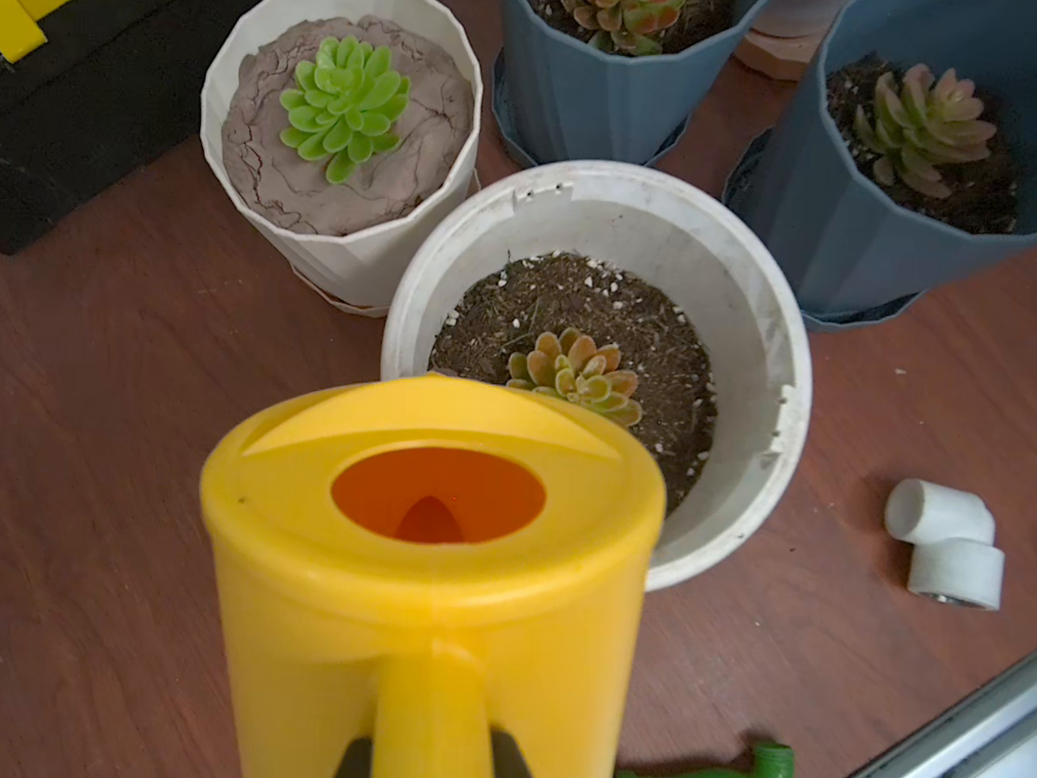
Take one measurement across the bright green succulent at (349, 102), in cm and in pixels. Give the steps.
True span ~ 6.1 cm
Edges: (298, 151), (390, 65)
Span in the image = sqrt((390 - 298)**2 + (151 - 65)**2) = 126 px
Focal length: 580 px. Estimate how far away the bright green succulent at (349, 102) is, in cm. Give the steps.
Depth = focal length * true span / span in the image = 580 * 6.1 / 126 = 28.1 cm
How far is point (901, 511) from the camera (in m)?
0.334
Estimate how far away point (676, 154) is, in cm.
39.6
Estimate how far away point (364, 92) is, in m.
0.283
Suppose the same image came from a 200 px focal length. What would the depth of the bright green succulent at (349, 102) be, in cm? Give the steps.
Depth = focal length * true span / span in the image = 200 * 6.1 / 126 = 9.7 cm
